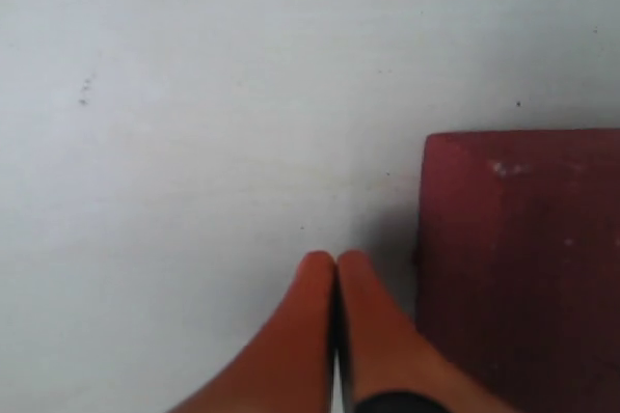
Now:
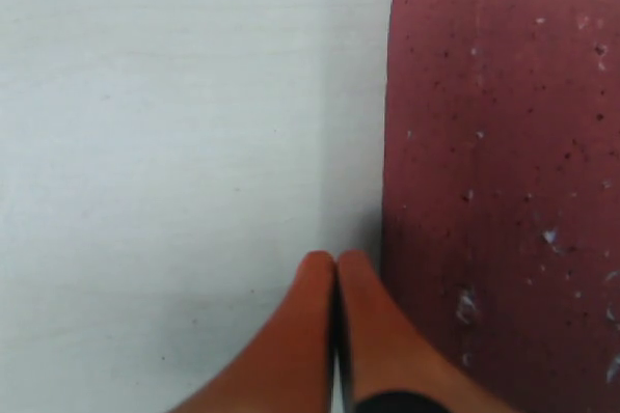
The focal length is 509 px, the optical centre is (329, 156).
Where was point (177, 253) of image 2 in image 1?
[315, 129]
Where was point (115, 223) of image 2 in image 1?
[261, 94]
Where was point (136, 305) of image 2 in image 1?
[277, 175]
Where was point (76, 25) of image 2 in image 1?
out of view
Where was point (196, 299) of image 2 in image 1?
[332, 175]
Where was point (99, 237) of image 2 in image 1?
[246, 105]
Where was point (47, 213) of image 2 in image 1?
[201, 78]
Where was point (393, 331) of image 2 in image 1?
on the gripper
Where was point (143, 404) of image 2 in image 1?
[280, 267]
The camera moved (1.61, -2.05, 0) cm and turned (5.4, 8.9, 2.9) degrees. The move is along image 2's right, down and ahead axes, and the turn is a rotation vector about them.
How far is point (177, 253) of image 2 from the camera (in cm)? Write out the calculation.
Match in image 1: (315, 129)
Lens distortion: small
With the camera's turn undone = (315, 129) rotated by (-5.4, -8.9, -2.9) degrees = (235, 180)
Disparity in y = 180 − 253 = -73 px
Pixels from centre = 180 − 156 = 24 px
Depth = (focal length × move down − pixels from centre × move ahead) / disparity = (509 × (-2.05) − 24 × 0) / (-73) = (-1043.45 − 0) / (-73) = -1043.45 / (-73) = 14.3 cm
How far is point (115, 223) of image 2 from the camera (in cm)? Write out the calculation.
Match in image 1: (261, 94)
Lens distortion: small
With the camera's turn undone = (261, 94) rotated by (-5.4, -8.9, -2.9) degrees = (177, 147)
Disparity in y = 147 − 223 = -76 px
Pixels from centre = 147 − 156 = -9 px
Depth = (focal length × move down − pixels from centre × move ahead) / disparity = (509 × (-2.05) − (-9) × 0) / (-76) = (-1043.45 − 0) / (-76) = -1043.45 / (-76) = 13.7 cm
